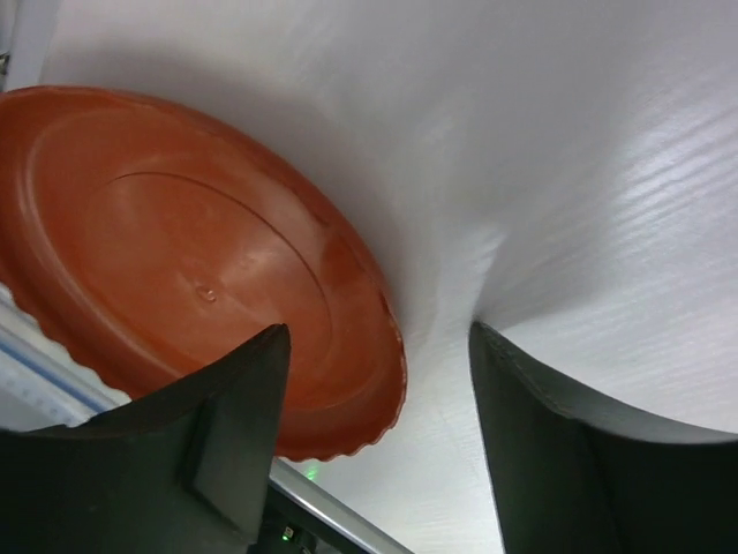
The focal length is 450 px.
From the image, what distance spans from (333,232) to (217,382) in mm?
54

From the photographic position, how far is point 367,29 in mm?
99

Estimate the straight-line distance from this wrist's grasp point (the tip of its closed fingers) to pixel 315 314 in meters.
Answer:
0.027

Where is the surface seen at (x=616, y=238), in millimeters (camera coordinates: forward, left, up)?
(111, -60, 10)

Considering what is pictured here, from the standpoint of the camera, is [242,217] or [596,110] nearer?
[596,110]

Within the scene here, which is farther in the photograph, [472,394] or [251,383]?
[472,394]

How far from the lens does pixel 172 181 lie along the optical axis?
139mm

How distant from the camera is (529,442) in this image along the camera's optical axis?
8.8cm

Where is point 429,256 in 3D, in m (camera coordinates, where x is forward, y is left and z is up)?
(0.134, -0.016, 0.006)

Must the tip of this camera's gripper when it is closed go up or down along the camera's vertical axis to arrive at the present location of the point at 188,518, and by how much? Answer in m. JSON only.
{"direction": "down", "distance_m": 0.020}

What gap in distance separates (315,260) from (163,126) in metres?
0.057

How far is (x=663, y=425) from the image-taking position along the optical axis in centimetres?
6.8

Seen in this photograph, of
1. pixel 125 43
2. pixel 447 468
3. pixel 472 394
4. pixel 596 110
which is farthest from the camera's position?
pixel 447 468

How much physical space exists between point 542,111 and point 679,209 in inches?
1.55

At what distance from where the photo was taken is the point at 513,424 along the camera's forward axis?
3.91 inches

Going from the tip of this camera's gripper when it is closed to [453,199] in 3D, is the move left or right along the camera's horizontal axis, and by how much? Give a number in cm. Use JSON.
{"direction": "right", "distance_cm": 2.0}

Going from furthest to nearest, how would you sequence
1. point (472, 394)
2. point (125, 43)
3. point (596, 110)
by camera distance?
point (472, 394), point (125, 43), point (596, 110)

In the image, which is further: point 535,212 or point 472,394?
point 472,394

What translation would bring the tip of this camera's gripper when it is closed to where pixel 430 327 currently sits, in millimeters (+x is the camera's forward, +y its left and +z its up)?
(3, -18, 2)

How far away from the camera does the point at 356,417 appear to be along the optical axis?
18.4 centimetres

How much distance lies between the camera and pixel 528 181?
0.109m

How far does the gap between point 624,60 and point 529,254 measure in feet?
0.166

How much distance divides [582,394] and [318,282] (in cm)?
8.9

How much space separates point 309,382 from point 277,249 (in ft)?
0.237

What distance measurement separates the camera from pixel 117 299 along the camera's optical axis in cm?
19.3

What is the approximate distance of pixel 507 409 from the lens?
10.3 centimetres

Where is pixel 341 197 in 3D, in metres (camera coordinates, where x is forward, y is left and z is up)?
(0.130, 0.010, 0.023)
